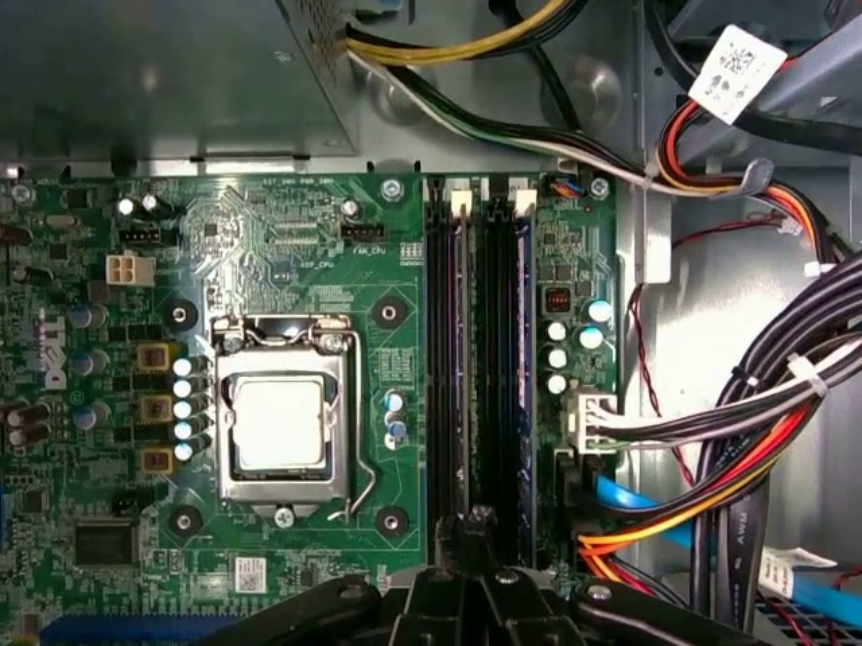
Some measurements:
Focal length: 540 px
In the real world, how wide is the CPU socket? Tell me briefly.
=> The CPU socket is approximately 0.048m in width.
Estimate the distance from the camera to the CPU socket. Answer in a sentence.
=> The z-distance from the camera to the CPU socket is 0.185m.
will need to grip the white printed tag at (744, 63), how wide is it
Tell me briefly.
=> In reality, the white printed tag at (744, 63) is 0.013m wide.
